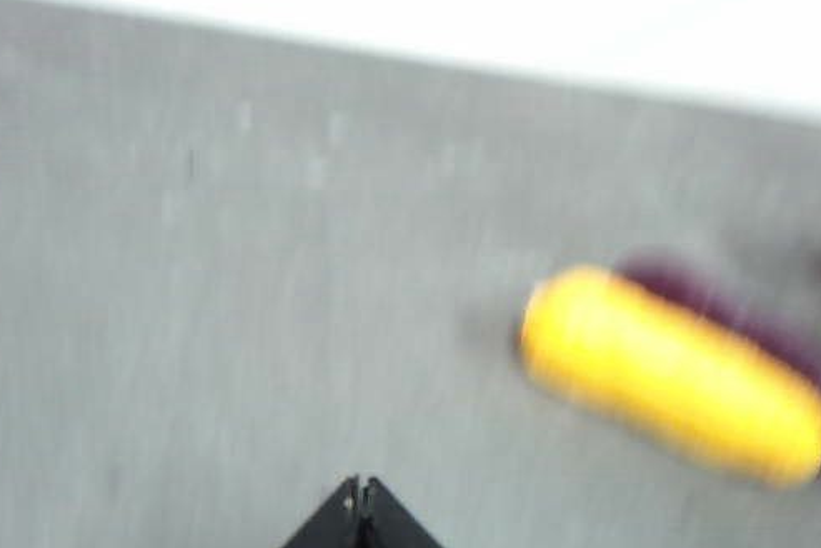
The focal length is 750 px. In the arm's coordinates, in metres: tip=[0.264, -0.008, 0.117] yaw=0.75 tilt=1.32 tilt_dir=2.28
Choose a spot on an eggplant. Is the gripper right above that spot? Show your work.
Eggplant: pixel (665, 275)
Where the gripper would land: below the picture
Error right in the picture ≈ 0.162 m
Error up in the picture ≈ 0.232 m
Picture right, in the arm's axes = (cos(yaw), sin(yaw)) = (cos(0.75), sin(0.75)) = (0.732, 0.682)
Picture up, in the arm's axes = (-sin(yaw), cos(yaw)) = (-0.682, 0.732)
Move = error right * picture right + error up * picture up = 0.162 * (0.732, 0.682) + 0.232 * (-0.682, 0.732) = (-0.040, 0.280) m
New position = tip + move = (0.264, -0.008) + (-0.040, 0.280) = (0.224, 0.272) m
Distance to move = sqrt((-0.040)^2 + 0.280^2) = 0.283 m
Lined up (within 0.02 m)? 0.283 >= 0.02, so no
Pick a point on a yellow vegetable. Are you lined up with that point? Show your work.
Yellow vegetable: pixel (623, 350)
Where the gripper would land: below the picture
Error right in the picture ≈ 0.127 m
Error up in the picture ≈ 0.173 m
Picture right, in the arm's axes = (cos(yaw), sin(yaw)) = (cos(0.75), sin(0.75)) = (0.732, 0.682)
Picture up, in the arm's axes = (-sin(yaw), cos(yaw)) = (-0.682, 0.732)
Move = error right * picture right + error up * picture up = 0.127 * (0.732, 0.682) + 0.173 * (-0.682, 0.732) = (-0.025, 0.213) m
New position = tip + move = (0.264, -0.008) + (-0.025, 0.213) = (0.239, 0.205) m
Distance to move = sqrt((-0.025)^2 + 0.213^2) = 0.214 m
Lined up (within 0.02 m)? 0.214 >= 0.02, so no
